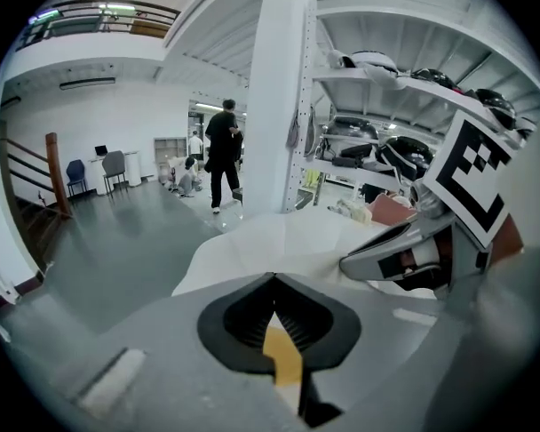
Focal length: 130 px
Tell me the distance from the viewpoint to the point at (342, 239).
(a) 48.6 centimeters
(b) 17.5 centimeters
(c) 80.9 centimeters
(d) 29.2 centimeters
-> (a) 48.6 centimeters
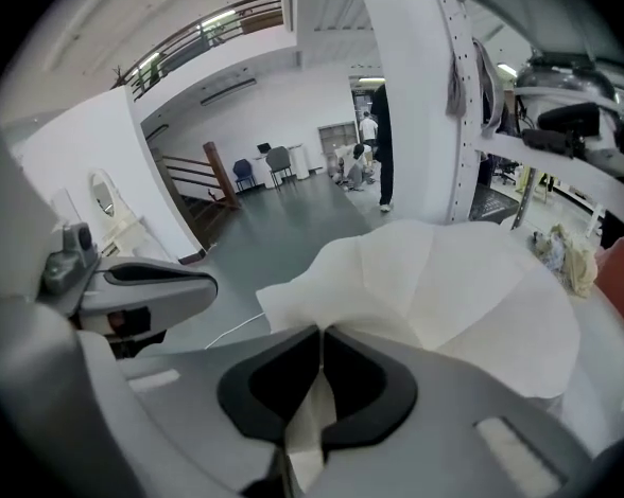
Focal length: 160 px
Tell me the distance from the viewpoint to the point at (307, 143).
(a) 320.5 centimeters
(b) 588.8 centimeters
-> (a) 320.5 centimeters
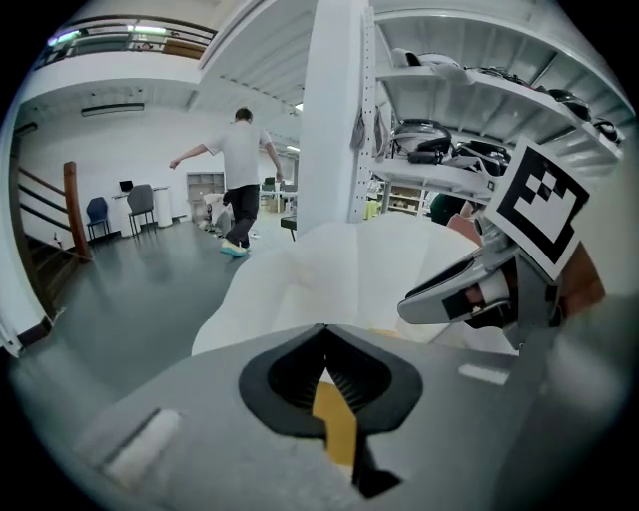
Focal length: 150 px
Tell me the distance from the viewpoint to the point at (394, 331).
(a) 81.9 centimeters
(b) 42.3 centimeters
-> (b) 42.3 centimeters
